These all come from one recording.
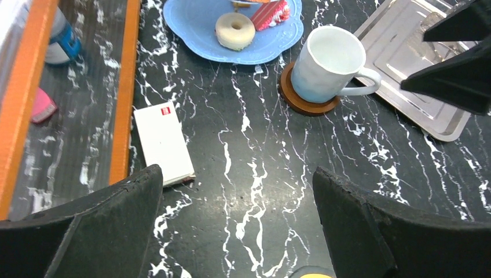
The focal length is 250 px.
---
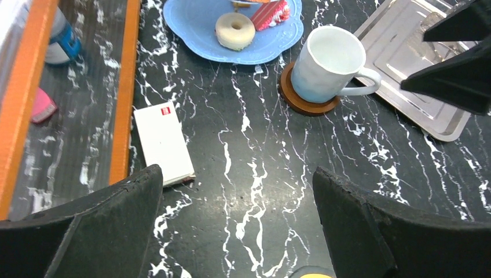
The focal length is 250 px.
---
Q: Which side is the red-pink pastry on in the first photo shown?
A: Left.
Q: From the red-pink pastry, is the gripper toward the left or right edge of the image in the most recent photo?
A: Right.
